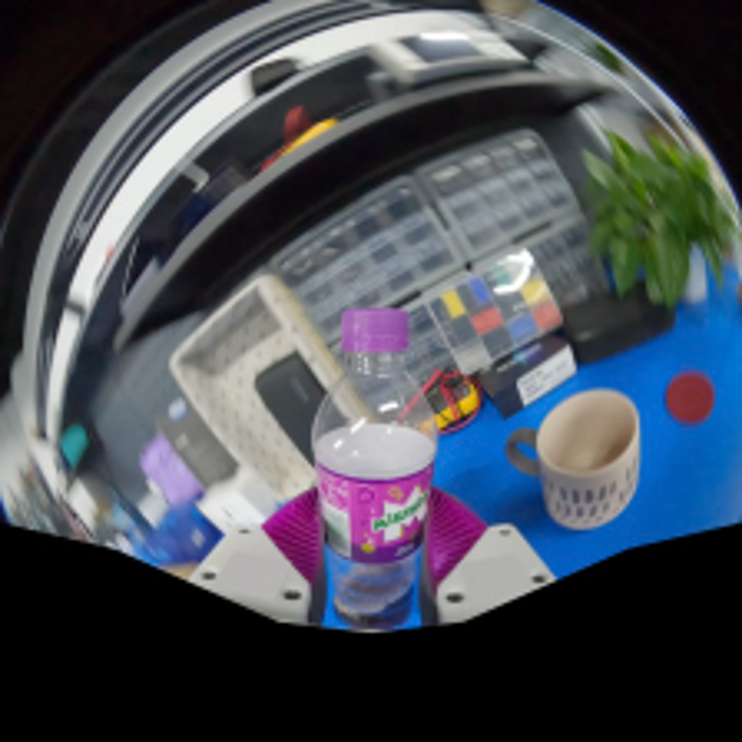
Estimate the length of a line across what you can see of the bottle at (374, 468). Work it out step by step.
Actual size ≈ 4.5 cm
Endpoints: (316, 468), (432, 468)
Apparent size = 432 − 316 = 116 px
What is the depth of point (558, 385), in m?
0.360
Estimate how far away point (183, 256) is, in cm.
31.5
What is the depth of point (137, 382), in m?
0.744
